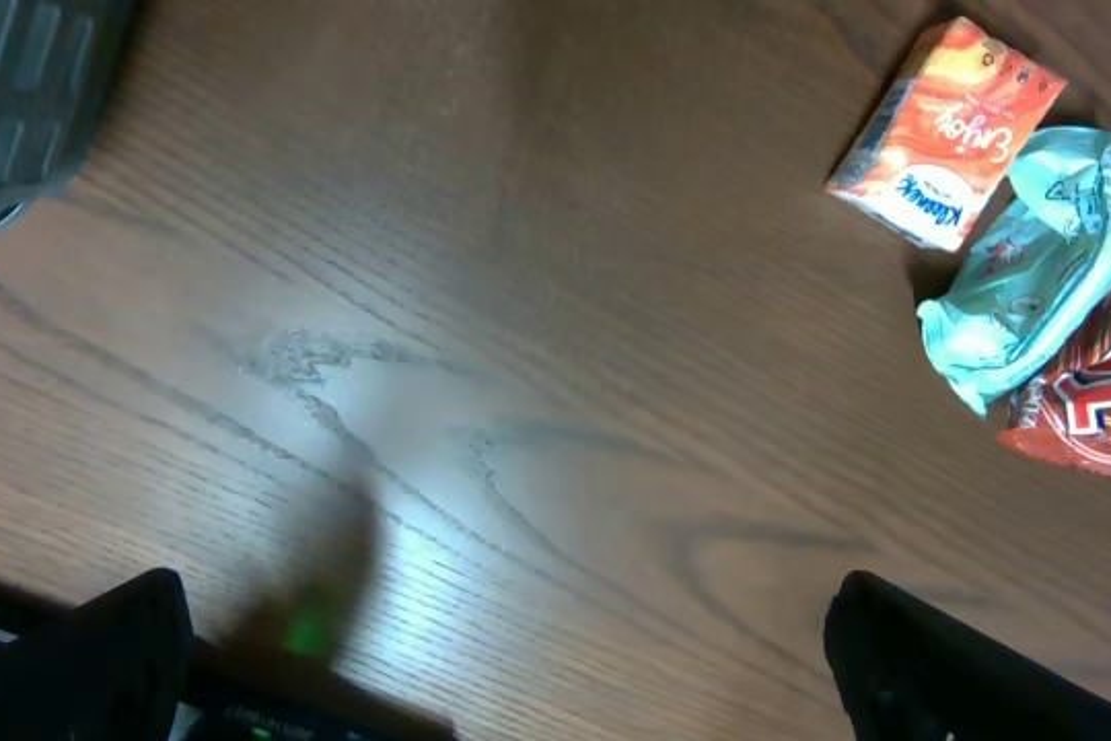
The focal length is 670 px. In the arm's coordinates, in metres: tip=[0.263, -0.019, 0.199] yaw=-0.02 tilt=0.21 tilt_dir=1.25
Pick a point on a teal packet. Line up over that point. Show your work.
Teal packet: at (1066, 239)
Spot straight below the gripper: (474, 323)
Error right in the image ≈ 0.237 m
Error up in the image ≈ 0.043 m
Image right, in the arm's axes = (cos(yaw), sin(yaw)) = (cos(-0.02), sin(-0.02)) = (1.000, -0.020)
Image up, in the arm's axes = (-sin(yaw), cos(yaw)) = (0.020, 1.000)
Move = error right * image right + error up * image up = 0.237 * (1.000, -0.020) + 0.043 * (0.020, 1.000) = (0.238, 0.038) m
New position = tip + move = (0.263, -0.019) + (0.238, 0.038) = (0.501, 0.019) m
Distance to move = sqrt(0.238^2 + 0.038^2) = 0.241 m
Lined up to begin with (within 0.02 m)? 0.241 >= 0.02, so no
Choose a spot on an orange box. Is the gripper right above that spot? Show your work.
Orange box: at (970, 95)
Spot straight below the gripper: (474, 323)
Error right in the image ≈ 0.187 m
Error up in the image ≈ 0.097 m
Image right, in the arm's axes = (cos(yaw), sin(yaw)) = (cos(-0.02), sin(-0.02)) = (1.000, -0.020)
Image up, in the arm's axes = (-sin(yaw), cos(yaw)) = (0.020, 1.000)
Move = error right * image right + error up * image up = 0.187 * (1.000, -0.020) + 0.097 * (0.020, 1.000) = (0.189, 0.093) m
New position = tip + move = (0.263, -0.019) + (0.189, 0.093) = (0.452, 0.074) m
Distance to move = sqrt(0.189^2 + 0.093^2) = 0.211 m
Lined up (within 0.02 m)? 0.211 >= 0.02, so no
